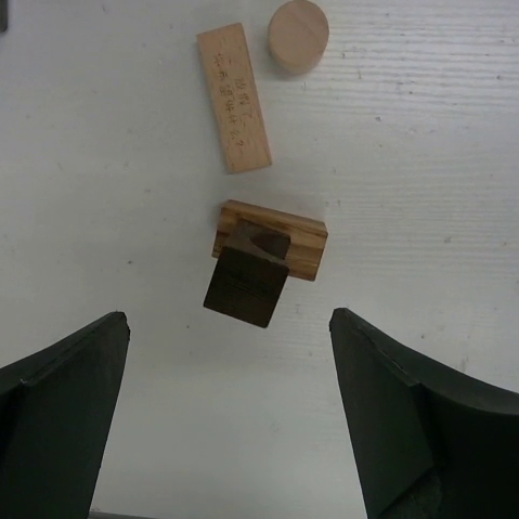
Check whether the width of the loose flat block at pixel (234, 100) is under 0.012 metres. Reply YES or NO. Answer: NO
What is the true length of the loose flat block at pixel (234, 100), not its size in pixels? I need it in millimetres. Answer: 74 millimetres, roughly.
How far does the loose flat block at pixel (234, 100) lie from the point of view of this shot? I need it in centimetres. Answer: Close to 23.0 centimetres.
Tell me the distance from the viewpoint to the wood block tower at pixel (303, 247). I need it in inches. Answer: Depth: 9.2 inches.
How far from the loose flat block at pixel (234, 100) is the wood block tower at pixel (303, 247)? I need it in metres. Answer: About 0.088 metres, straight-line.
